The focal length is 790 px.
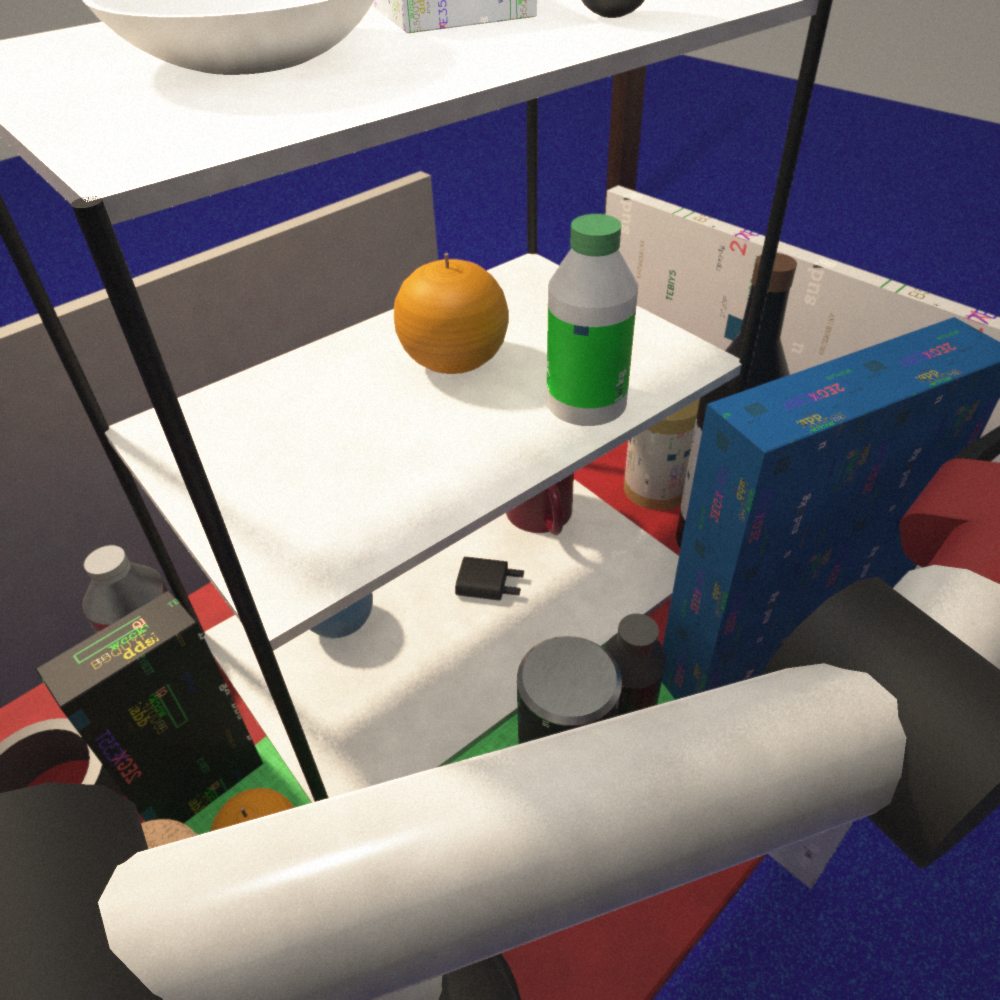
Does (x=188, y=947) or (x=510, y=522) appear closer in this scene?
(x=188, y=947)

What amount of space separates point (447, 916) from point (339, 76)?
0.336 m

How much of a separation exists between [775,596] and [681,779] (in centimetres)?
30.9

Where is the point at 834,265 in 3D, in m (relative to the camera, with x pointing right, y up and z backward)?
(0.331, 0.232, -0.783)

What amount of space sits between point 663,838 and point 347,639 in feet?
1.541

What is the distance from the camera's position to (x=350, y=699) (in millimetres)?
665

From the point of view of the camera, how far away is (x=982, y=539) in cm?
39.9

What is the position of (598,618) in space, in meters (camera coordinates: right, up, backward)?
(0.089, -0.108, -0.719)

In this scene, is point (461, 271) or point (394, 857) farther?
point (461, 271)

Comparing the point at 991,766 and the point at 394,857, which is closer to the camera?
the point at 394,857

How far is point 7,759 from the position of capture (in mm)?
604

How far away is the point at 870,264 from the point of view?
2976 millimetres

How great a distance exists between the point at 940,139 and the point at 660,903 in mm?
4402

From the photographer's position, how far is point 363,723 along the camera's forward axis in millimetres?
648

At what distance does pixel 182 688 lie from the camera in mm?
529

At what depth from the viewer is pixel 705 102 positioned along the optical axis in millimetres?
4378

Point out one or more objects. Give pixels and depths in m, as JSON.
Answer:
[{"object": "bowl", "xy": [232, 32], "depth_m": 0.314}]

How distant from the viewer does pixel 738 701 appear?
1.056 ft
